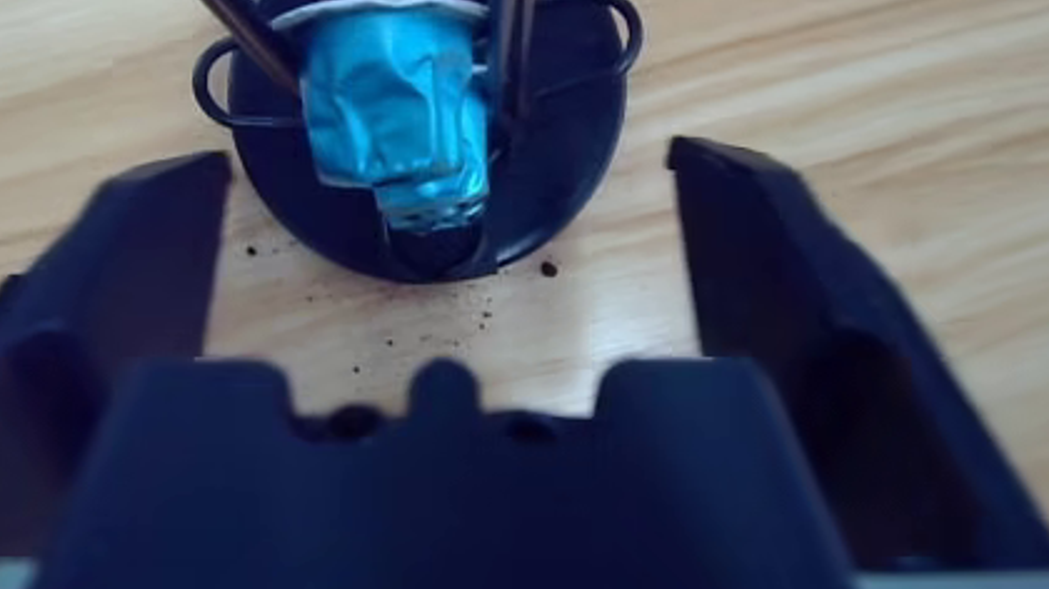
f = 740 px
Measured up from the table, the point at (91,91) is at 0 centimetres.
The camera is 20 centimetres above the table.
